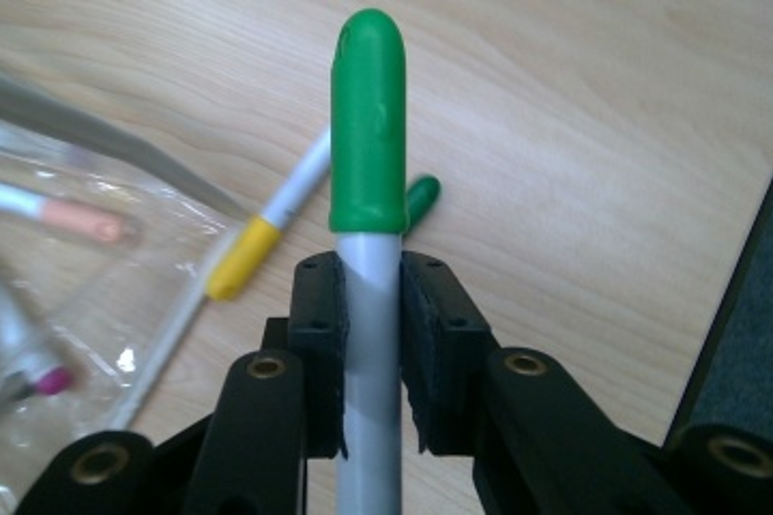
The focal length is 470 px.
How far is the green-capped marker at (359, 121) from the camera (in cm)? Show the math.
Physical span ≈ 1.7 cm
Edges: (331, 121), (404, 121)
Span in pixels = 404 − 331 = 73 px
Depth = focal length × physical span ÷ span in pixels = 470 × 1.7 ÷ 73 = 10.9 cm
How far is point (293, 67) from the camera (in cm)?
26.4
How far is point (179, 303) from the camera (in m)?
0.24
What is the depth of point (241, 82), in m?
0.27
